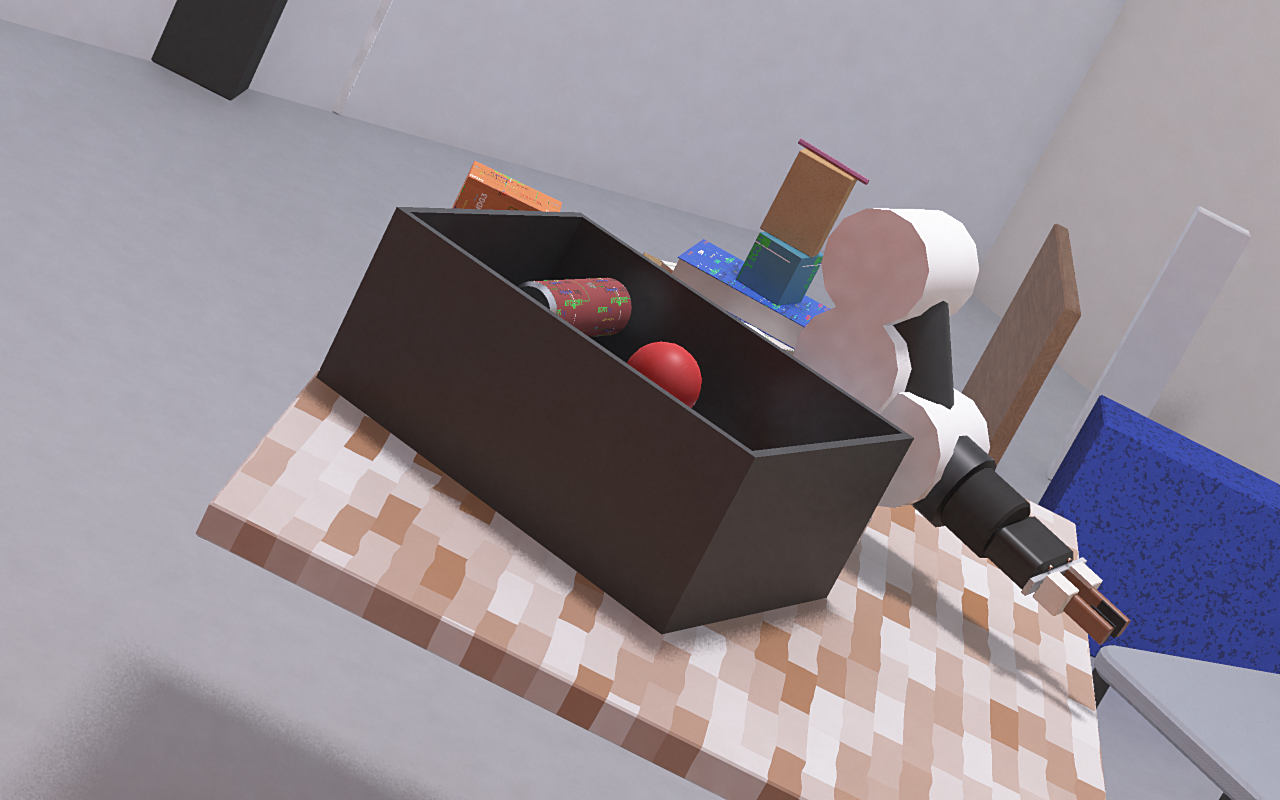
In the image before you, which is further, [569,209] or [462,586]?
[569,209]

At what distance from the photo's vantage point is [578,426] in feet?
7.78

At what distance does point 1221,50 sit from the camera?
22.021ft

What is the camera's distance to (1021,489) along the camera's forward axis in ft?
19.09

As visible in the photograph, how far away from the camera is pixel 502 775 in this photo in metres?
3.59

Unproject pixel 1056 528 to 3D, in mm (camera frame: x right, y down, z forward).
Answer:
(452, 139, 3132)

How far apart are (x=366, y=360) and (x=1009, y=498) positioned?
0.62 m

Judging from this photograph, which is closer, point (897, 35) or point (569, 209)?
point (569, 209)

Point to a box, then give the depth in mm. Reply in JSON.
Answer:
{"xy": [778, 270], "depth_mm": 2890}

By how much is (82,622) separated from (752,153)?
3407 mm

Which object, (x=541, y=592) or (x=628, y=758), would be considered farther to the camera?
(x=628, y=758)

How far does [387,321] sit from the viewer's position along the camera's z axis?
246.2cm

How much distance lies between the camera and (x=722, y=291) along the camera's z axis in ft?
9.47

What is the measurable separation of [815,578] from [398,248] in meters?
0.47

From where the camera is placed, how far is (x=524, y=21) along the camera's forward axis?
20.018ft

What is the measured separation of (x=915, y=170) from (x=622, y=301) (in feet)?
14.27

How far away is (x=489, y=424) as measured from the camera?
2.41 m

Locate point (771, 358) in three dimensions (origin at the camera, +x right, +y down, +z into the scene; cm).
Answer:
(11.9, -3.7, 260.6)
